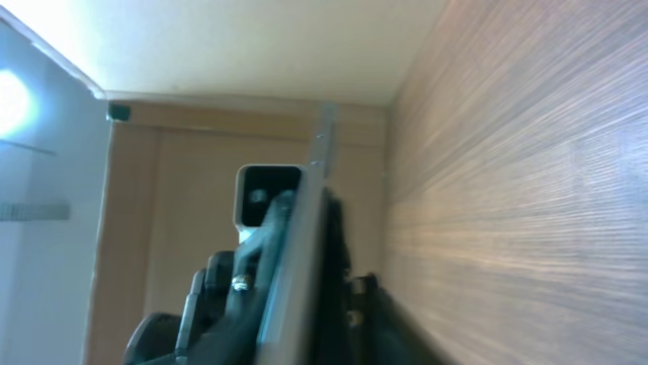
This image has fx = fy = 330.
Query: The point at (281, 72) or the point at (51, 205), farther from camera?
Result: the point at (51, 205)
Query: The point at (515, 159) or the point at (187, 165), farther from camera?
Result: the point at (187, 165)
Query: The point at (256, 24) or the point at (160, 184), farther from camera?
Result: the point at (160, 184)
Query: please estimate depth for the point at (586, 42)
Result: 22.8 centimetres
Query: how far between the point at (51, 205) and the point at (586, 42)
Result: 314.5 centimetres
